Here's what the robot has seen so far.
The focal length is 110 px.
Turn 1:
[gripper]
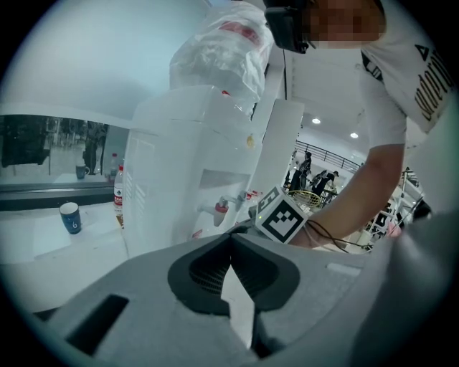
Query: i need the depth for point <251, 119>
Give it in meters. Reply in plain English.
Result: Depth: 1.432 meters.
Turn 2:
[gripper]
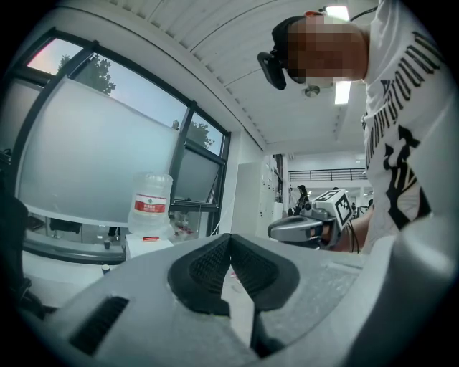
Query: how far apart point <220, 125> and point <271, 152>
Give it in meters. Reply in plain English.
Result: Close to 1.619 meters.
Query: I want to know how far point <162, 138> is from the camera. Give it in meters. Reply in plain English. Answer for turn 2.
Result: The depth is 1.154 meters.
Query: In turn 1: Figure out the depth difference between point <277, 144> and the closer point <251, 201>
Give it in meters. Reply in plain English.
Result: 0.171 meters behind.
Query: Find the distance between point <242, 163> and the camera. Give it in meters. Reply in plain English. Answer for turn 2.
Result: Roughly 1.803 meters.
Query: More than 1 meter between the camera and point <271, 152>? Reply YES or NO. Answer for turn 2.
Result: YES
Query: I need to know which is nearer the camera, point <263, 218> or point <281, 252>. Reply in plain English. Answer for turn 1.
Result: It looks like point <281, 252> is nearer.
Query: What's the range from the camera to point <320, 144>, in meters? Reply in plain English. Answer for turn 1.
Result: The depth is 5.859 meters.
